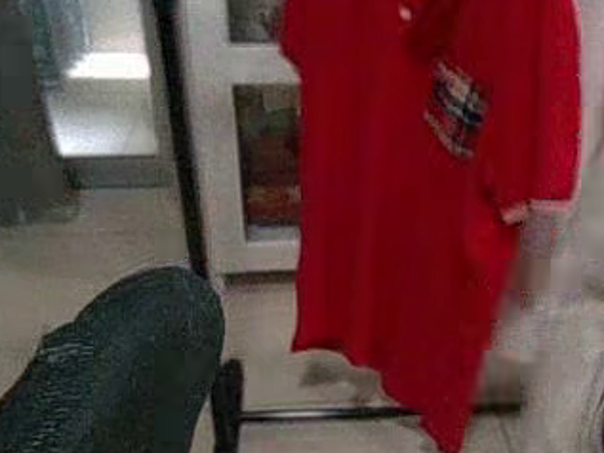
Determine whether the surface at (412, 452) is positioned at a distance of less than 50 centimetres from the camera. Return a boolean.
false

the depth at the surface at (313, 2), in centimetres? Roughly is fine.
around 80 centimetres

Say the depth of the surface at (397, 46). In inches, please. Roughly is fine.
around 30 inches

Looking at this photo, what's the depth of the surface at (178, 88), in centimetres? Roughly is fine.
around 79 centimetres

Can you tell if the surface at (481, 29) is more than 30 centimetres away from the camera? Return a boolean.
true

